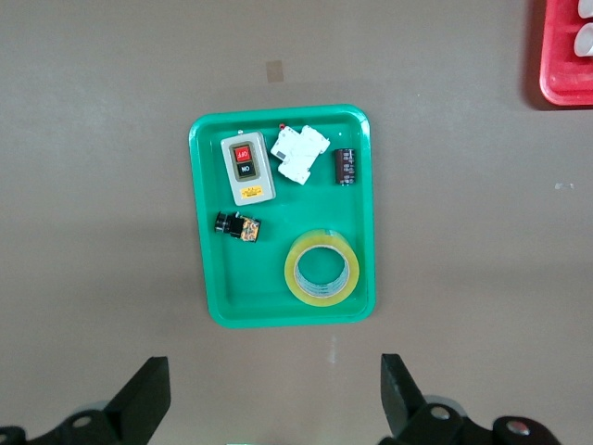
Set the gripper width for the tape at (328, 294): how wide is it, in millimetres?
109 mm
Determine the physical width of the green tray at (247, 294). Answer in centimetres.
26.0 cm
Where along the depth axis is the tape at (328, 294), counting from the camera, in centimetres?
54.8 cm
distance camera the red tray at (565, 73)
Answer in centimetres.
50.9 cm
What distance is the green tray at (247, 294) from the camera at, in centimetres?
59.4 cm
